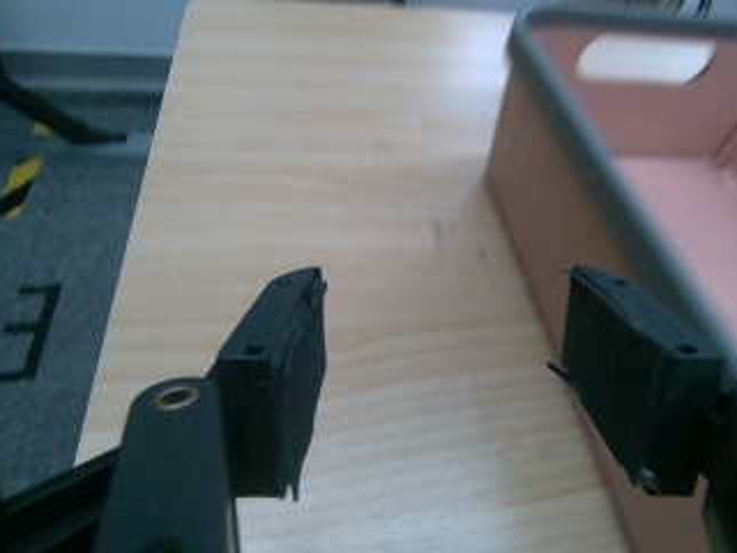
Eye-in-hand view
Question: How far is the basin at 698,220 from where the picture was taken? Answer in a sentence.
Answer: The distance between the camera and the basin at 698,220 comes out to 283 millimetres.

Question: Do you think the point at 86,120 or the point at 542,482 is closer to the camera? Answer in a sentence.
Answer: Looking at the point at 86,120 and the point at 542,482, what sits nearer the lens is the point at 542,482.

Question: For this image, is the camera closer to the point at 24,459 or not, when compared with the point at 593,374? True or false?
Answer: False

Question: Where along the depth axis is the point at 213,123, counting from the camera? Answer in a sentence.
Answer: The picture puts the point at 213,123 at a depth of 306 millimetres.

